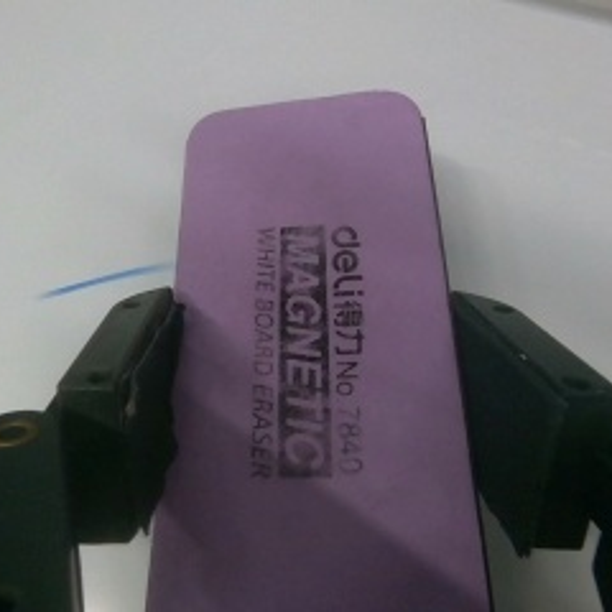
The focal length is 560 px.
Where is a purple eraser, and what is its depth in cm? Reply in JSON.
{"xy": [317, 518], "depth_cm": 7.5}
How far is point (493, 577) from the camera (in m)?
0.10
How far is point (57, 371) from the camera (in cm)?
13.6
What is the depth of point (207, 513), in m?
0.08
